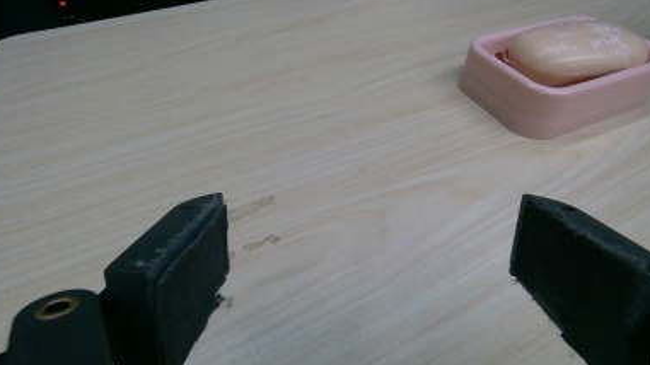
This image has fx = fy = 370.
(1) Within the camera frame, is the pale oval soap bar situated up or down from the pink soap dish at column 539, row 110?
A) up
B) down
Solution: A) up
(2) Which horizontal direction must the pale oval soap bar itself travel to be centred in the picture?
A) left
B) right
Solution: A) left
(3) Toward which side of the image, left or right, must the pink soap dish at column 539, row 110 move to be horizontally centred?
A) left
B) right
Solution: A) left
